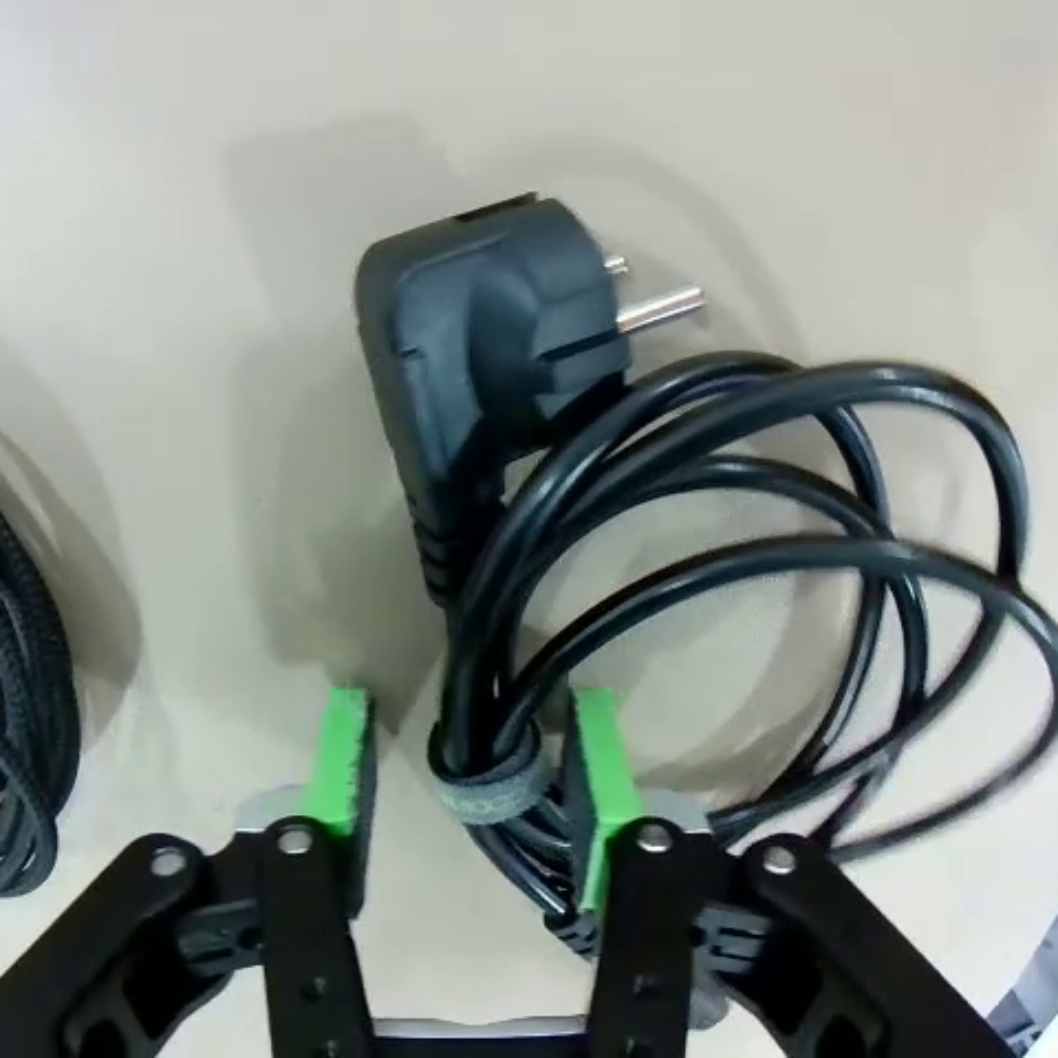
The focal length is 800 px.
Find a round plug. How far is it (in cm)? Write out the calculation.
Location: (490, 331)
Opposite edges: (383, 427), (632, 360)
Span in the image = √((632 − 383)² + (427 − 360)²) = 258 px
Real span ≈ 3.6 cm
Distance = focal length × real span / span in the image = 800 × 3.6 / 258 = 11.2 cm
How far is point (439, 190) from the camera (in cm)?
12.2
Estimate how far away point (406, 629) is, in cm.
15.1
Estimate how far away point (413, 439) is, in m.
0.109
